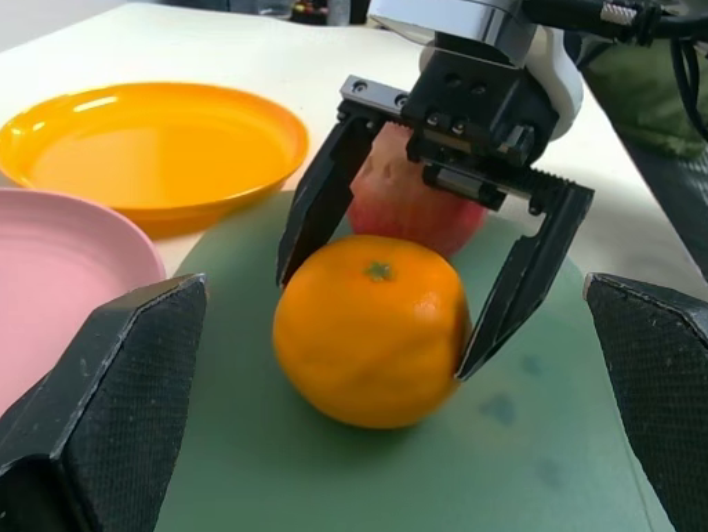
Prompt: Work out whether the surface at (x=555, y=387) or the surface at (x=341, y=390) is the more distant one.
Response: surface at (x=555, y=387)

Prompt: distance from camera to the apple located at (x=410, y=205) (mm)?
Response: 249

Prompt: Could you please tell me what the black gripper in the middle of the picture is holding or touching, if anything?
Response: It is gripping a round orange citrus fruit.

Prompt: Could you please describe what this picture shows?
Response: A black robotic gripper is closed around an orange fruit above a green surface, with a reddish fruit behind it, a yellow-orange plate and a pink plate to the left, and the dark jaws of another gripper at the edges of the view.

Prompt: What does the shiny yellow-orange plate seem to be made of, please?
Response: It seems to be made of plastic.

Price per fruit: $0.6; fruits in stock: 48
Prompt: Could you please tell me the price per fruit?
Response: $0.6 per fruit

